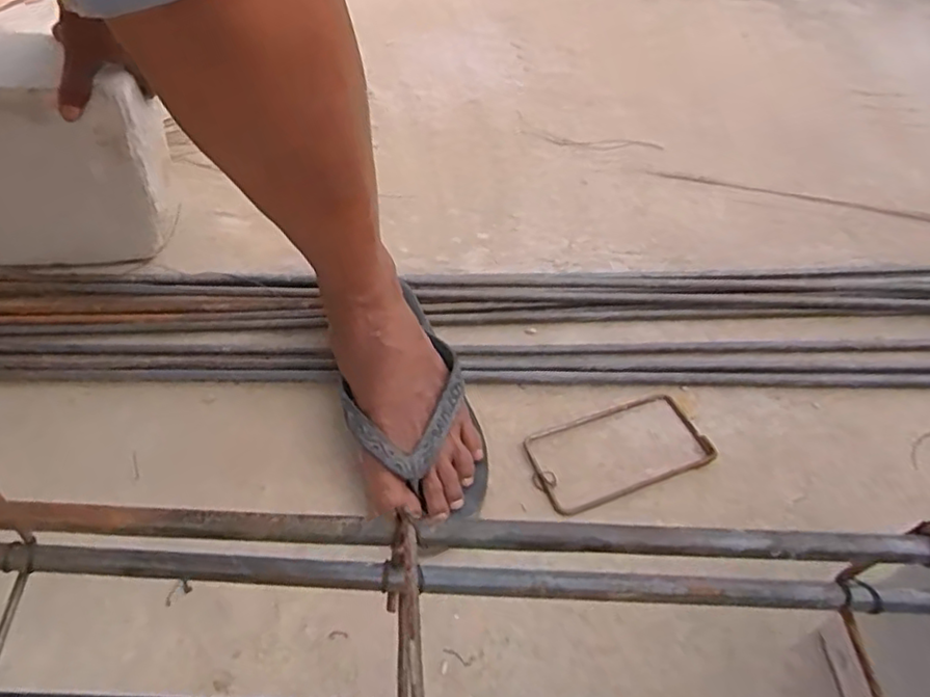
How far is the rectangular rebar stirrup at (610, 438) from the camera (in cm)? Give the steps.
Edge pixels: (533, 482), (695, 423)
Physical size ≈ 14.4 cm
Size in the image = √((695 − 533)² + (482 − 423)²) = 172 px
Focal length ≈ 680 px
Distance from the camera = focal length × physical size ÷ size in the image = 680 × 14.4 ÷ 172 = 56.9 cm
